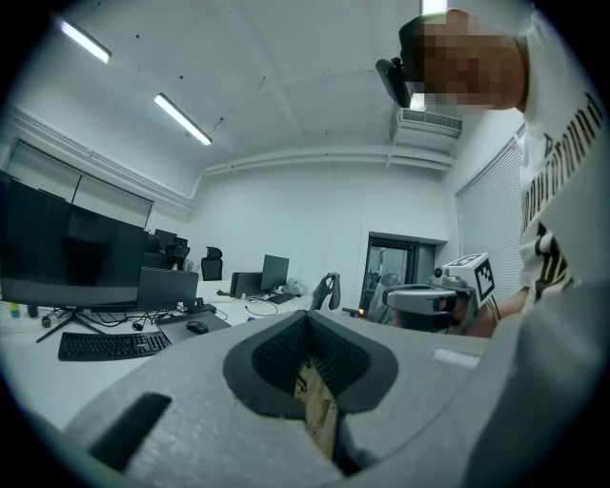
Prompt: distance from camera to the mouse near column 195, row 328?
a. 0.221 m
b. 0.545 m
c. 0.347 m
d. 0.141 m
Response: b

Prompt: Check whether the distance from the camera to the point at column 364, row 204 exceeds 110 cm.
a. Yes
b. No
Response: a

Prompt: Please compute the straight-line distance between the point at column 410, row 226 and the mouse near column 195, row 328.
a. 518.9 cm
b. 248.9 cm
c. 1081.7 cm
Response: b

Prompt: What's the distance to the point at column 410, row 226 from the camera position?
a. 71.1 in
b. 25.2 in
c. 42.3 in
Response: a

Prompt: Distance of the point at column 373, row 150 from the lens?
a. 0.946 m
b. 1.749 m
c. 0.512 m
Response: b

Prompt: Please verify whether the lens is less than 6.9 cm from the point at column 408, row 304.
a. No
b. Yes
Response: a

